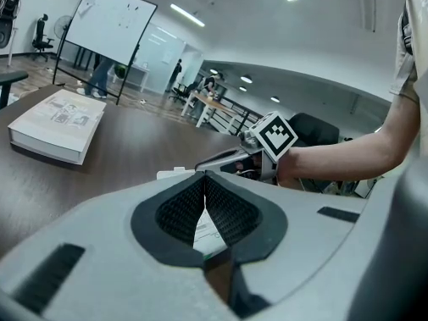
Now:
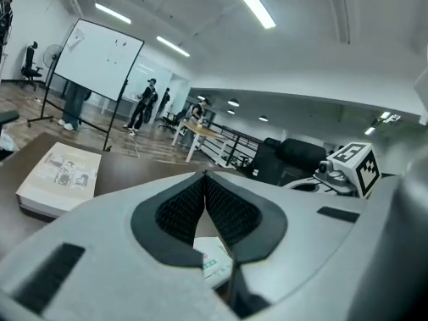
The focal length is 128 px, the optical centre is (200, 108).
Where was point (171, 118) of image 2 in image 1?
[182, 89]
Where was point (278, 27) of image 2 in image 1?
[300, 3]
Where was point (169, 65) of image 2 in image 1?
[183, 35]
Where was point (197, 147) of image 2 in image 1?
[205, 120]
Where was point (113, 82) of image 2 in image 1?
[125, 46]
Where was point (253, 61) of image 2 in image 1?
[272, 36]
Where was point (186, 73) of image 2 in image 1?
[199, 44]
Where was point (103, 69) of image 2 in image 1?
[115, 33]
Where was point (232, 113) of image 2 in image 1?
[244, 91]
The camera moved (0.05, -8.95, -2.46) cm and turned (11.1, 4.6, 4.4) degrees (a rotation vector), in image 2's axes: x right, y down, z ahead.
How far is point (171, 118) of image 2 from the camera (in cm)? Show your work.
In image 1: (182, 89)
Lens distortion: small
Without the rotation = (182, 89) rotated by (-11.1, -4.6, -4.4) degrees = (171, 116)
Disparity in y = 116 - 118 = -2 px, too small to triangulate
Estimated depth ≈ 502.4 cm
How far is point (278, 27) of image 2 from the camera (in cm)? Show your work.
In image 1: (300, 3)
Lens distortion: too large to triangulate
Estimated depth ≈ 248.7 cm
